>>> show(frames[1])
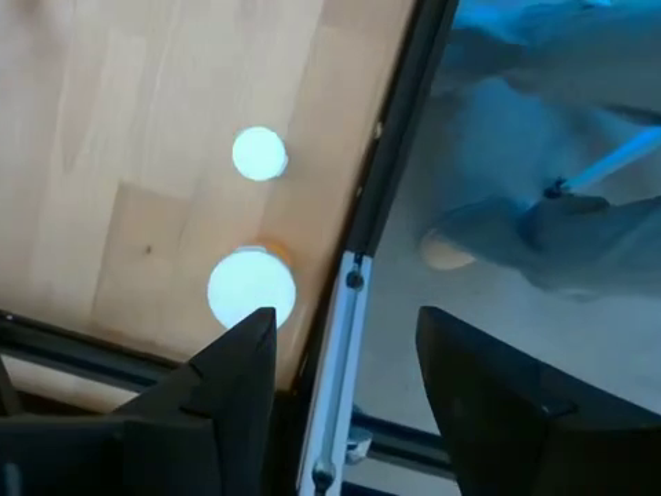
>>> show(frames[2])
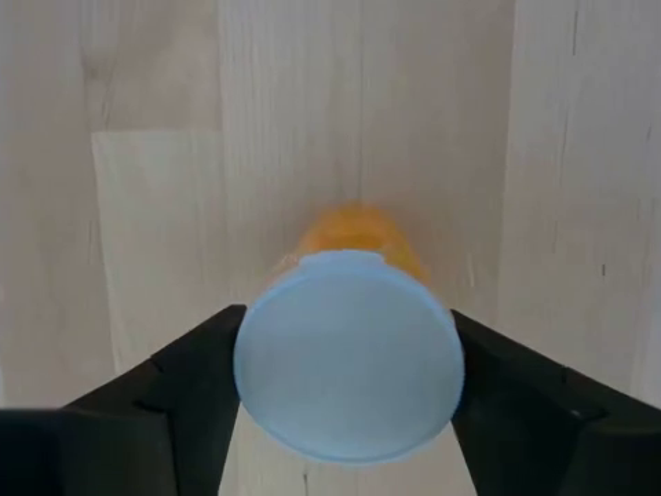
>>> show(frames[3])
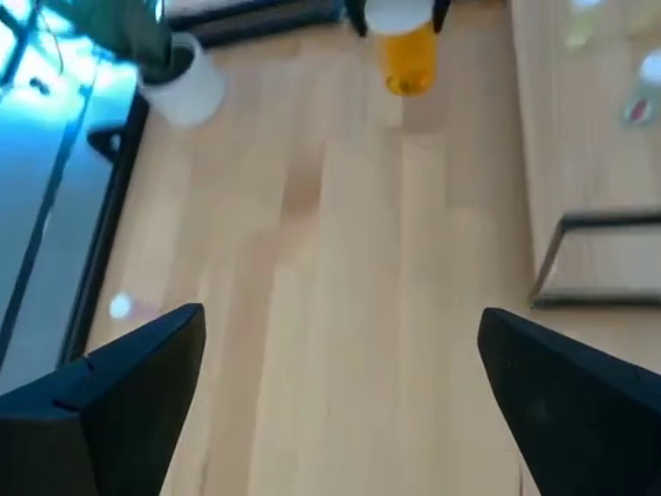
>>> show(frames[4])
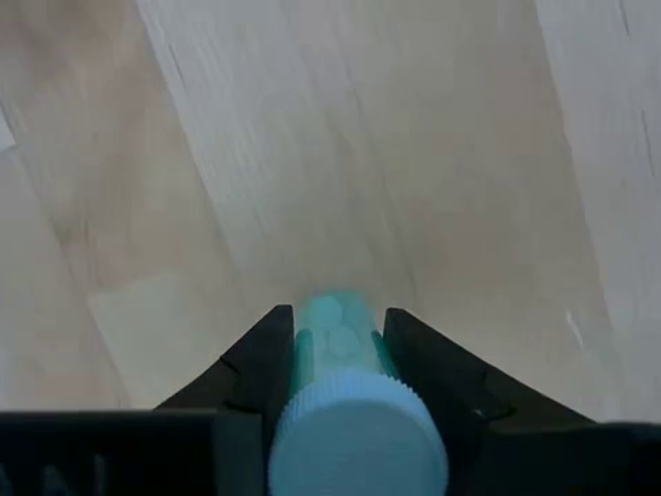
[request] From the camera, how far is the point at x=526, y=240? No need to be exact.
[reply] 12 centimetres
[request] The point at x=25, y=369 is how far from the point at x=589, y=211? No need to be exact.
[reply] 17 centimetres
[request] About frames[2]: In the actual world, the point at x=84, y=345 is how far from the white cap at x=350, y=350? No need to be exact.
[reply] 13 centimetres
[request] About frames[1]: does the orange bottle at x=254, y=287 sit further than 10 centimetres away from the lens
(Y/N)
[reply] Y
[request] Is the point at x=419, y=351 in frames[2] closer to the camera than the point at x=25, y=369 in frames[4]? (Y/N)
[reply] Y
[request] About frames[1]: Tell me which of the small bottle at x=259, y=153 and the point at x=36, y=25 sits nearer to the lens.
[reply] The small bottle at x=259, y=153
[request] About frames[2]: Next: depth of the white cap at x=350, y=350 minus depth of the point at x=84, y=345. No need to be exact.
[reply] -8 centimetres
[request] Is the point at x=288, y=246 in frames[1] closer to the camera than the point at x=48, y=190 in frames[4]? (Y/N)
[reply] N
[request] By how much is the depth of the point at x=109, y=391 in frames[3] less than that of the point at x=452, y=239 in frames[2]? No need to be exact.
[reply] 9 centimetres
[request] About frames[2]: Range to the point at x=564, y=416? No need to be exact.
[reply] 6 centimetres
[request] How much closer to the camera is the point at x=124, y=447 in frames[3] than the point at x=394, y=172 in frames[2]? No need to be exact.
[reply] 8 centimetres
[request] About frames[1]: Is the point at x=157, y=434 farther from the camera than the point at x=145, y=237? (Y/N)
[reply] N
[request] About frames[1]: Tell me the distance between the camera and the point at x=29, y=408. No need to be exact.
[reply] 29 centimetres
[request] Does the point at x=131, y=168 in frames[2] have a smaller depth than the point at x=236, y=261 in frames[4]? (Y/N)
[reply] N
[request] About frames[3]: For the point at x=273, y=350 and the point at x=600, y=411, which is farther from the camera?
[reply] The point at x=273, y=350
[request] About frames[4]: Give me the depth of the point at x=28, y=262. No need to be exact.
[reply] 13 centimetres
